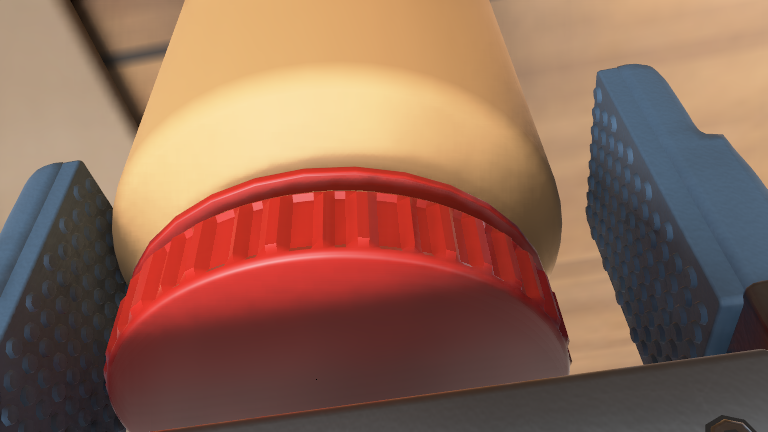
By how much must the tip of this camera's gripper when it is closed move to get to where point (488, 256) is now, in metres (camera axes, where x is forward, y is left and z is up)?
(-0.043, -0.021, -0.011)

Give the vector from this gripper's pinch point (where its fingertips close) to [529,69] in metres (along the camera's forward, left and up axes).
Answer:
(0.086, -0.055, 0.044)

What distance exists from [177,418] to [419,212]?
0.178 feet

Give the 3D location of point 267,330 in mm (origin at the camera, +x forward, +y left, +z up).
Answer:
(91, 16, -16)

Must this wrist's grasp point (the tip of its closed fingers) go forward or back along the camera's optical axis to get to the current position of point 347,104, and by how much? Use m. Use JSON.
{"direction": "back", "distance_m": 0.033}

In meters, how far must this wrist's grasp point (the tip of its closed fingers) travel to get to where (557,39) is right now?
0.113

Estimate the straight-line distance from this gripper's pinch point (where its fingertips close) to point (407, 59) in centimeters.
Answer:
3.5

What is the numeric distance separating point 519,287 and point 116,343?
0.189 feet

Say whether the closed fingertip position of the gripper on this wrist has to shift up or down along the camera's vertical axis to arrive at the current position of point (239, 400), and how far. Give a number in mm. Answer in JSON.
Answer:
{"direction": "down", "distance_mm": 35}

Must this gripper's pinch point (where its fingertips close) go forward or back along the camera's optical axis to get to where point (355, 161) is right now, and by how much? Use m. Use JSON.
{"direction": "back", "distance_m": 0.034}

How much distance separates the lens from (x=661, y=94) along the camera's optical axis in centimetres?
10.5

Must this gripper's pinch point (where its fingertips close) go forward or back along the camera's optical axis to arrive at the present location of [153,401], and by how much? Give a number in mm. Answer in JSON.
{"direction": "back", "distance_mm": 28}

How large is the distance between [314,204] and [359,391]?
0.034 metres

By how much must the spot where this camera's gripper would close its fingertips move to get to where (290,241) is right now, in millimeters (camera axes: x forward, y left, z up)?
(-47, 6, -9)

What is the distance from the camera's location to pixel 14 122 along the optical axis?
0.209 metres

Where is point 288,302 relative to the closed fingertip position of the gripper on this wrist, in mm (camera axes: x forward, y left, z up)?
(-44, 6, -17)

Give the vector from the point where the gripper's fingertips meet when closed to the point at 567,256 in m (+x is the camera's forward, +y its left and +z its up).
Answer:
(0.153, -0.087, -0.023)

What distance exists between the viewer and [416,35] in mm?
112

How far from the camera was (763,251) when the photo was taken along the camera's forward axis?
0.262ft

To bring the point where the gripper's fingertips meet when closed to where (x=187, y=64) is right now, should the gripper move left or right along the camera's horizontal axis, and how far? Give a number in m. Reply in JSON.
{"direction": "left", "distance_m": 0.029}
